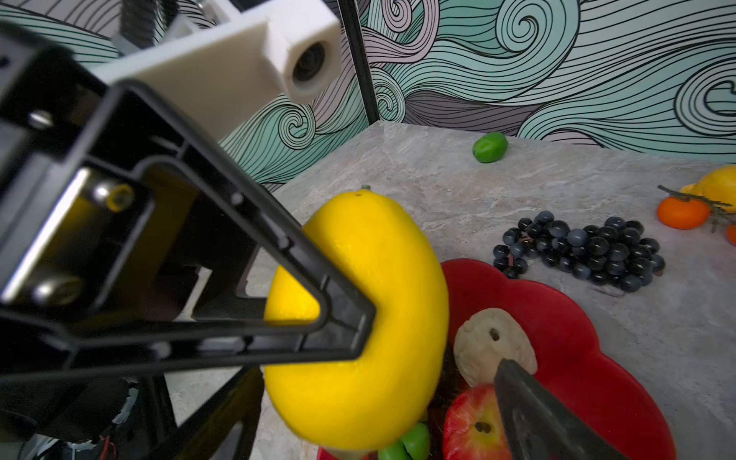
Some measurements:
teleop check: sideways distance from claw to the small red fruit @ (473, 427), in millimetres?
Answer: right by 69
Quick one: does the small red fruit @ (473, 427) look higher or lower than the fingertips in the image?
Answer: lower
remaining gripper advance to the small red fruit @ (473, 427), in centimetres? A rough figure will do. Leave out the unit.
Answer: 4
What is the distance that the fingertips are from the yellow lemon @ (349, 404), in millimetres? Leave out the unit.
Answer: 21
